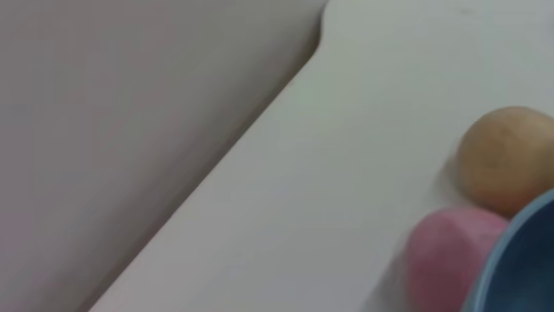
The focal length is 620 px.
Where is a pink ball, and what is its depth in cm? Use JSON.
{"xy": [450, 244], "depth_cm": 29.7}
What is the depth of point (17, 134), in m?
0.300
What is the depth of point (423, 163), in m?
0.383
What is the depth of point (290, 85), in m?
0.443
